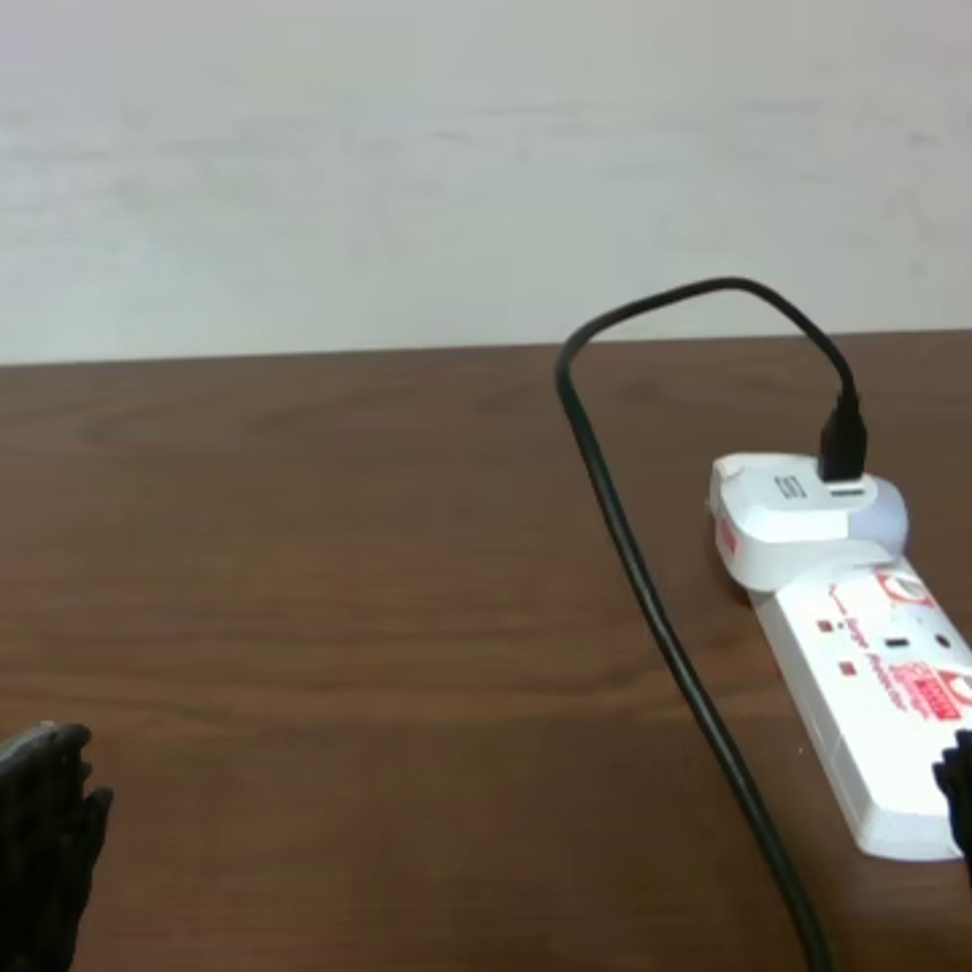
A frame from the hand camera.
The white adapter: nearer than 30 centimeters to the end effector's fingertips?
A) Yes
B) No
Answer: A) Yes
